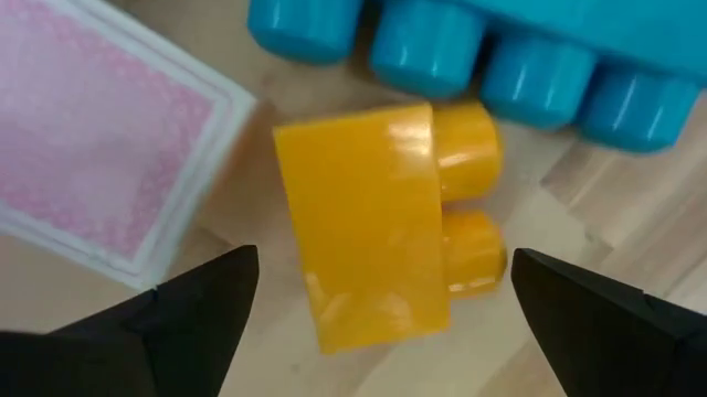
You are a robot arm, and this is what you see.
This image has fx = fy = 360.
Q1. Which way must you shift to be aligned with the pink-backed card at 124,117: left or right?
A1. left

